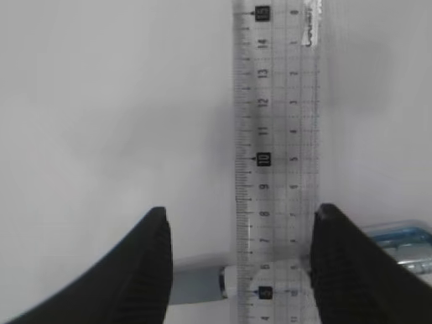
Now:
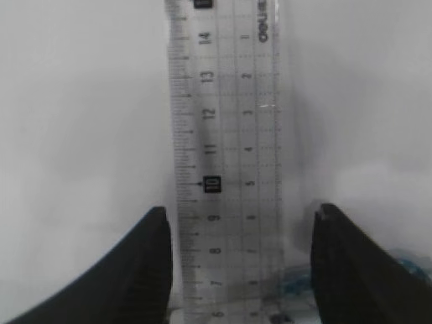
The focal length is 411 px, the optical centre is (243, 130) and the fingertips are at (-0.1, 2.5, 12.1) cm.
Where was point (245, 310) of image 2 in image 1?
[287, 264]
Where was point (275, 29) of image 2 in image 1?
[317, 37]
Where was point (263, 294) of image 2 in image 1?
[301, 251]
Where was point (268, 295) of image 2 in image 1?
[304, 253]
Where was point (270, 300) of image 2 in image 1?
[307, 256]
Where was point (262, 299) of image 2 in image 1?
[300, 255]
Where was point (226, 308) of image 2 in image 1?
[271, 262]
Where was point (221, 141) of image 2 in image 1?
[271, 124]
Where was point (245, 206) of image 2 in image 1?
[289, 178]
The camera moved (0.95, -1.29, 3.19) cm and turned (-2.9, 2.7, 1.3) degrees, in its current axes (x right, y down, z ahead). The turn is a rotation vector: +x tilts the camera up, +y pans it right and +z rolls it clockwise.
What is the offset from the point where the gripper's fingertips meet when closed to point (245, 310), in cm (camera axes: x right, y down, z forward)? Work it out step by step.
Match in image 1: (287, 264)
Lens distortion: small
Without the rotation = (287, 264) rotated by (2.9, -2.7, -1.3) degrees = (270, 240)
Shift in y = 240 - 310 = -70 px
Pixels from centre = 240 - 130 = 110 px
Depth = (focal length * move down - pixels from centre * move ahead) / shift = (411 * (-1.29) - 110 * 3.19) / (-70) = (-530.19 - 350.9) / (-70) = -881.09 / (-70) = 12.6 cm
Right of the camera = (x - centre x) * depth / focal length = (245 - 243) * 12.6 / 411 = 0.1 cm
Down from the camera = (y - centre y) * depth / focal length = (310 - 130) * 12.6 / 411 = 5.5 cm
From the fingertips = (right, down, depth) - fingertips = (0.1, 5.5, 12.6) - (-0.1, 2.5, 12.1) = (0.2, 3.0, 0.5) cm
Is that point where the fingertips would close? no
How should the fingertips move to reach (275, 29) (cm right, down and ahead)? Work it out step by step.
Match in image 1: (317, 37)
Lens distortion: small
Without the rotation = (317, 37) rotated by (2.9, -2.7, -1.3) degrees = (296, 14)
Shift in x = 296 - 275 = 21 px
Pixels from centre = 296 - 243 = 53 px
Depth = (focal length * move right - pixels from centre * move ahead) / shift = (411 * 0.95 - 53 * 3.19) / 21 = (390.45 - 169.07) / 21 = 221.38 / 21 = 10.5 cm
Right of the camera = (x - centre x) * depth / focal length = (275 - 243) * 10.5 / 411 = 0.8 cm
Down from the camera = (y - centre y) * depth / focal length = (29 - 130) * 10.5 / 411 = -2.6 cm
From the fingertips = (right, down, depth) - fingertips = (0.8, -2.6, 10.5) - (-0.1, 2.5, 12.1) = (0.9, -5.1, -1.6) cm
Is that point where the fingertips would close? no
